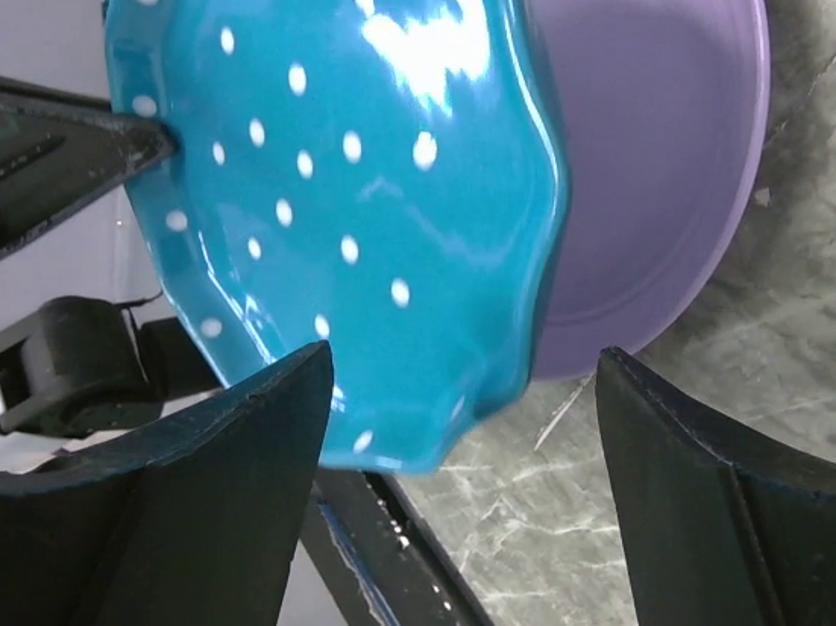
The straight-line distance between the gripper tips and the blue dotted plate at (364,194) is 2.4 inches.
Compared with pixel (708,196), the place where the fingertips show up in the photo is lower.
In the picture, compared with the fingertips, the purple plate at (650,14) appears higher.
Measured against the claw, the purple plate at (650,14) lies right.
